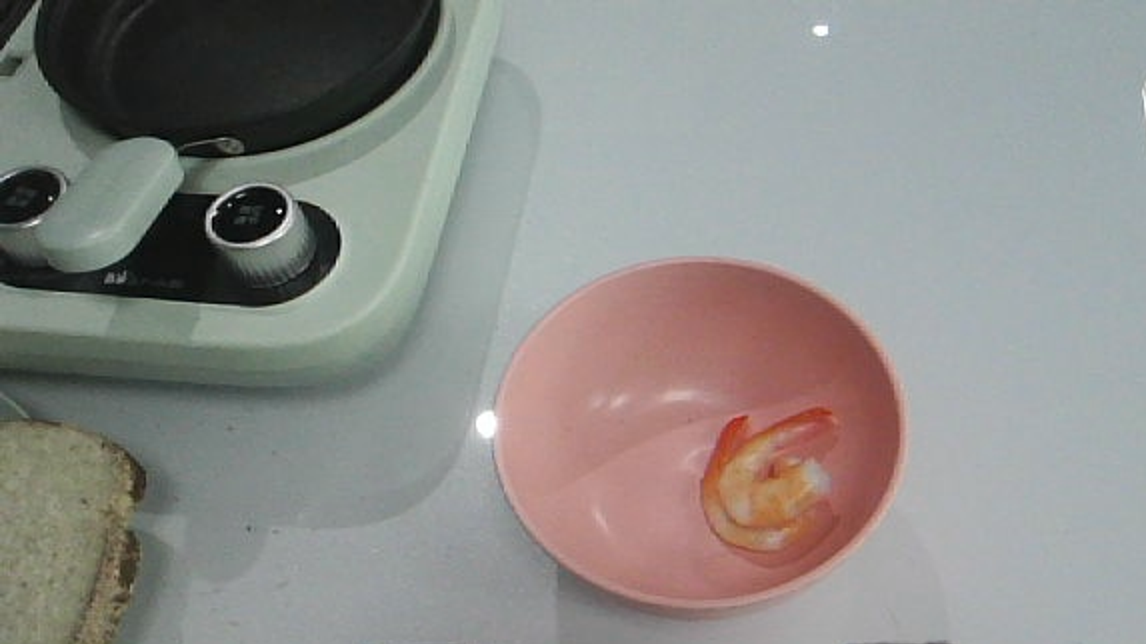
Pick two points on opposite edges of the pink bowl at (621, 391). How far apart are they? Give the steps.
Real size ≈ 13.1 cm
Edge pixels: (497, 434), (903, 434)
Size in the image = 903 - 497 = 406 px
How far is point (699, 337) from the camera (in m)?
0.368
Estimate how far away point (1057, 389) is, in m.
0.388
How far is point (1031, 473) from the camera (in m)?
0.370
